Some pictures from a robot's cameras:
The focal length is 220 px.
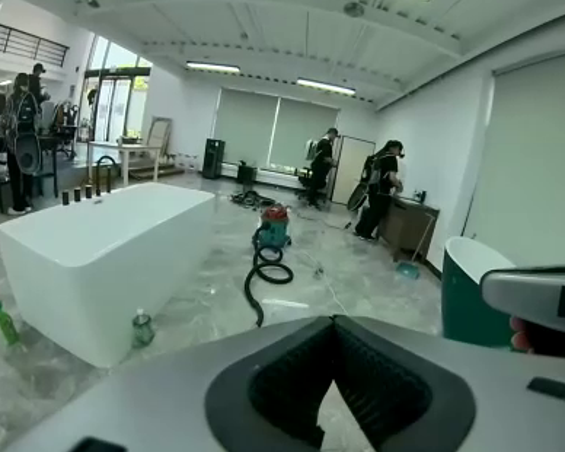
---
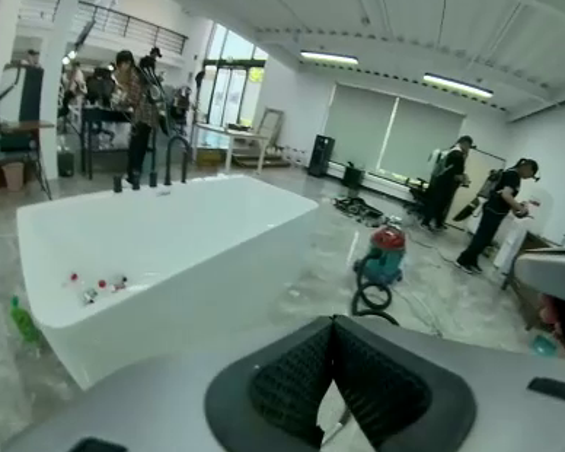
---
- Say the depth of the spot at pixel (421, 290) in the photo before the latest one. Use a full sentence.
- Measured from the camera, the spot at pixel (421, 290) in the photo before the latest one is 1.98 m away.
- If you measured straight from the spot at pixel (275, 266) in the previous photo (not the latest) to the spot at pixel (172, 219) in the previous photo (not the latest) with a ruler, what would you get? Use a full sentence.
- The distance separating the spot at pixel (275, 266) in the previous photo (not the latest) and the spot at pixel (172, 219) in the previous photo (not the latest) is roughly 1.06 m.
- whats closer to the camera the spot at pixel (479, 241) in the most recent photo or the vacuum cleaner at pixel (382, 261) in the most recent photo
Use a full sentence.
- Out of the spot at pixel (479, 241) in the most recent photo and the vacuum cleaner at pixel (382, 261) in the most recent photo, closest to the camera is the vacuum cleaner at pixel (382, 261) in the most recent photo.
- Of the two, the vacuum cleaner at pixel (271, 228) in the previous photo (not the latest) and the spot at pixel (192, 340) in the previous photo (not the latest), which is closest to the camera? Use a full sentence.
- Between the vacuum cleaner at pixel (271, 228) in the previous photo (not the latest) and the spot at pixel (192, 340) in the previous photo (not the latest), the one more in the foreground is the spot at pixel (192, 340) in the previous photo (not the latest).
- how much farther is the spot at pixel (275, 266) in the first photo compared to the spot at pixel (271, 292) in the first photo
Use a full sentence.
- The spot at pixel (275, 266) in the first photo is farther from the camera than the spot at pixel (271, 292) in the first photo by 0.37 m.
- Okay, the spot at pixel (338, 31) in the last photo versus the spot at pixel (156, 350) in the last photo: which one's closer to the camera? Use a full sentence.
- Looking at the spot at pixel (338, 31) in the last photo and the spot at pixel (156, 350) in the last photo, what sits nearer the lens is the spot at pixel (156, 350) in the last photo.
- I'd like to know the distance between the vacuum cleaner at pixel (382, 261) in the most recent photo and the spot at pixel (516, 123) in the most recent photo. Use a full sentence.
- distance from the vacuum cleaner at pixel (382, 261) in the most recent photo to the spot at pixel (516, 123) in the most recent photo is roughly 4.79 m
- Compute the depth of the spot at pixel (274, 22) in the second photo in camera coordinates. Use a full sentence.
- The distance from the camera to the spot at pixel (274, 22) in the second photo comes out to 3.29 m.
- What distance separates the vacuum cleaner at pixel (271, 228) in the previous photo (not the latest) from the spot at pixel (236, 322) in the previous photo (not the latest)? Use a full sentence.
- Between the vacuum cleaner at pixel (271, 228) in the previous photo (not the latest) and the spot at pixel (236, 322) in the previous photo (not the latest), the distance is 1.25 m.
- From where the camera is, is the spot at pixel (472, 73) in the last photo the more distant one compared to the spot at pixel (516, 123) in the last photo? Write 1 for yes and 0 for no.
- 0
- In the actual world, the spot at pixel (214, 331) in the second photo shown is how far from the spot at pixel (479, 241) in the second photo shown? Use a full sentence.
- A string stretched from the spot at pixel (214, 331) in the second photo shown to the spot at pixel (479, 241) in the second photo shown would measure 2.95 m.
